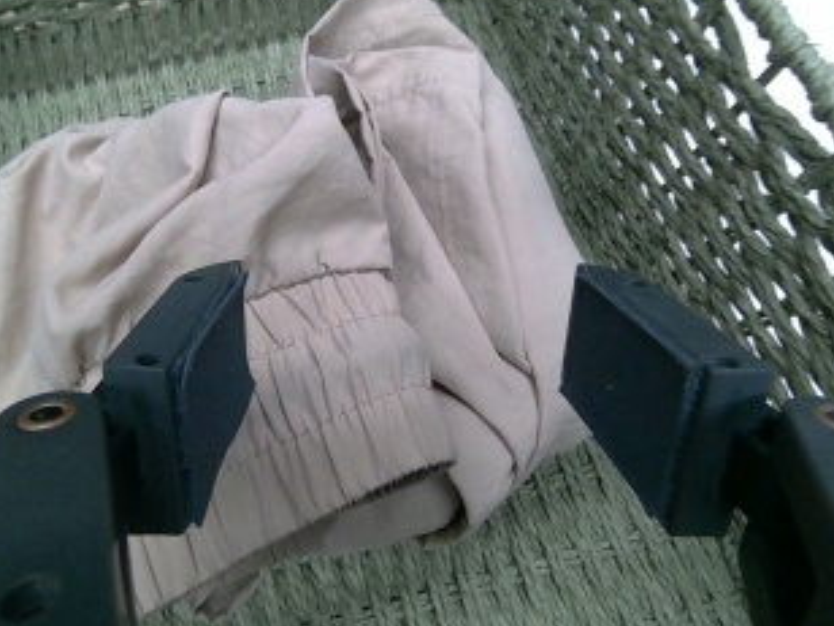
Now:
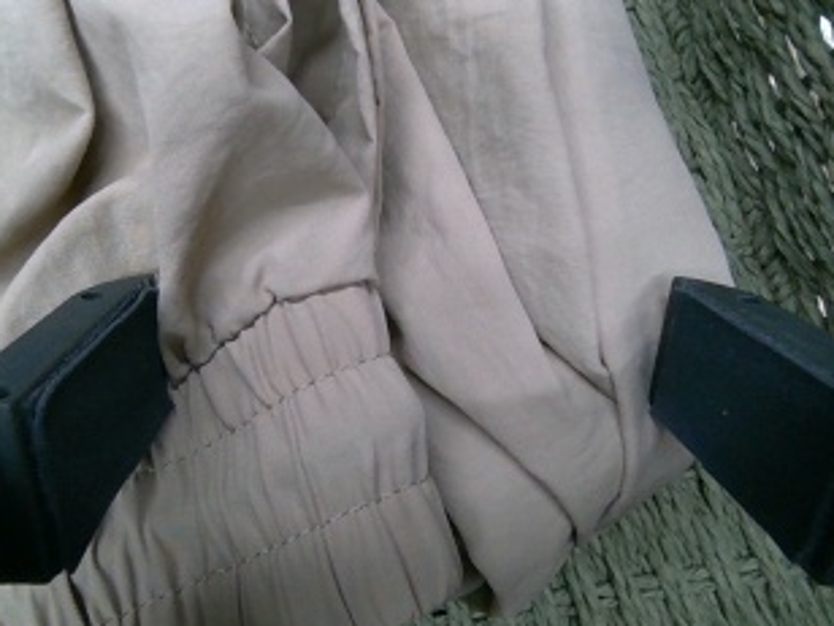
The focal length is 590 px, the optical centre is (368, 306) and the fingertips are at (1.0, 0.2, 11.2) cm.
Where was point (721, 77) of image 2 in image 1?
[591, 212]
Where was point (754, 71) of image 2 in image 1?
[609, 210]
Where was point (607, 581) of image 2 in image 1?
[542, 555]
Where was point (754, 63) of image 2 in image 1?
[609, 205]
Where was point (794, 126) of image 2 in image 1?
[634, 243]
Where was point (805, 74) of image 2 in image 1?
[636, 213]
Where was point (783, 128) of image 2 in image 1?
[629, 244]
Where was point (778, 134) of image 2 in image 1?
[626, 248]
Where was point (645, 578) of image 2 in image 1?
[568, 552]
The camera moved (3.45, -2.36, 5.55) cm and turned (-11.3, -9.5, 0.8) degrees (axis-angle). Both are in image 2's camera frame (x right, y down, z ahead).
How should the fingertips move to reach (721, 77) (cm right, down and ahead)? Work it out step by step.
Same point in image 1: (591, 212)
Lens distortion: small
Without the rotation = (591, 212) rotated by (11.3, 9.5, -0.8) degrees = (726, 69)
Parallax in y = 69 − 77 = -8 px, too small to triangulate
Depth ≈ 14.7 cm
Right of the camera = (x − centre x) × depth ÷ focal length = (721 − 368) × 14.7 ÷ 590 = 8.8 cm
Down from the camera = (y − centre y) × depth ÷ focal length = (77 − 306) × 14.7 ÷ 590 = -5.7 cm
Offset = (right, down, depth) − fingertips = (8.8, -5.7, 14.7) − (1.0, 0.2, 11.2) = (7.8, -5.9, 3.5) cm
If I closed now, would that point be between the fingertips? no
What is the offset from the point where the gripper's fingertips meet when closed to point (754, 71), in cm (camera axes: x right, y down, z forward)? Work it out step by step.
Same point in image 1: (609, 210)
Lens distortion: small
Without the rotation = (609, 210) rotated by (11.3, 9.5, -0.8) degrees = (749, 65)
Parallax in y = 65 − 71 = -6 px, too small to triangulate
Depth ≈ 13.4 cm
Right of the camera = (x − centre x) × depth ÷ focal length = (754 − 368) × 13.4 ÷ 590 = 8.8 cm
Down from the camera = (y − centre y) × depth ÷ focal length = (71 − 306) × 13.4 ÷ 590 = -5.3 cm
Offset = (right, down, depth) − fingertips = (8.8, -5.3, 13.4) − (1.0, 0.2, 11.2) = (7.8, -5.5, 2.2) cm
If I closed now, would that point be between the fingertips? no
